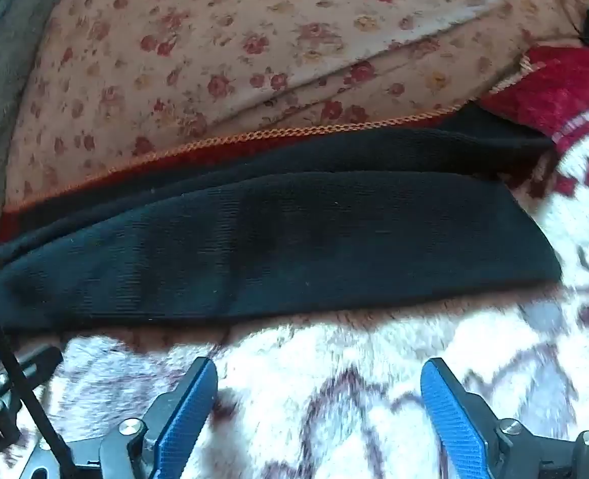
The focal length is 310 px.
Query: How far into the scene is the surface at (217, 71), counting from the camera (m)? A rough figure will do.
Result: 0.30 m
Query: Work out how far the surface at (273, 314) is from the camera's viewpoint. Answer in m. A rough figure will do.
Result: 0.14 m
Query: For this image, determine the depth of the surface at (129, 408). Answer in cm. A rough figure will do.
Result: 11 cm
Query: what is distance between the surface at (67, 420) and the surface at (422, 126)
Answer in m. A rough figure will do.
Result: 0.36 m
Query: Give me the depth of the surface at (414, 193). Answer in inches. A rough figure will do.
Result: 7 in
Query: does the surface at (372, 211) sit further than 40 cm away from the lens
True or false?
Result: False
